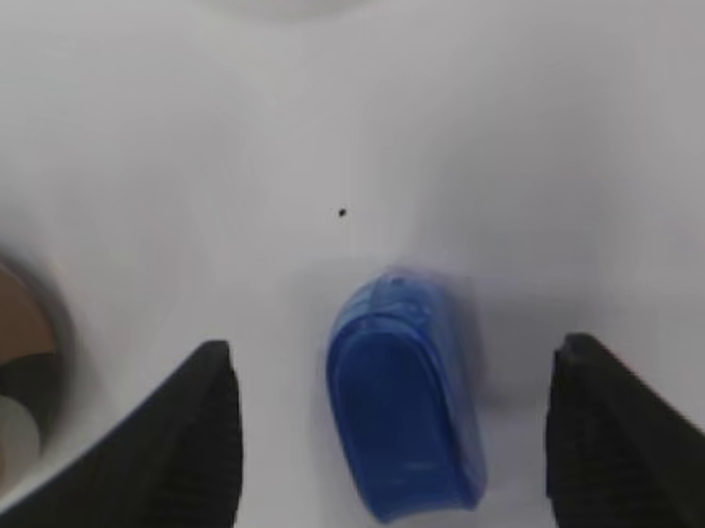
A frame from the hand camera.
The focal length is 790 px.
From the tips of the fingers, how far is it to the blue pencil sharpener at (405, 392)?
about 6 mm
